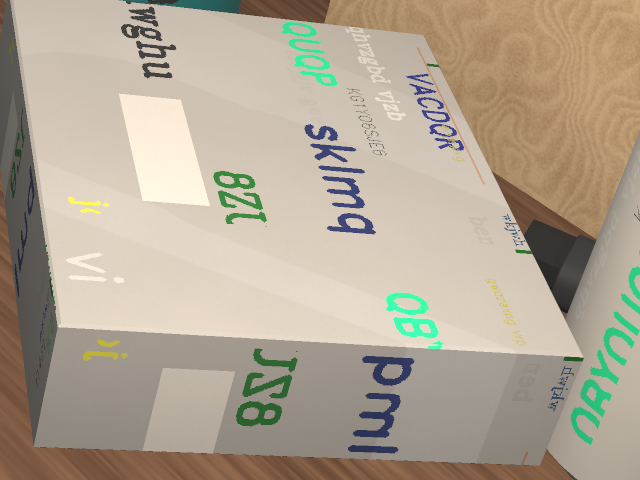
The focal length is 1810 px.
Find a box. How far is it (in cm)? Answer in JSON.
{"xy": [264, 244], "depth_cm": 48.7}
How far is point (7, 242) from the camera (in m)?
0.53
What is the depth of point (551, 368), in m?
0.48
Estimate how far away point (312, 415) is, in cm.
47.3
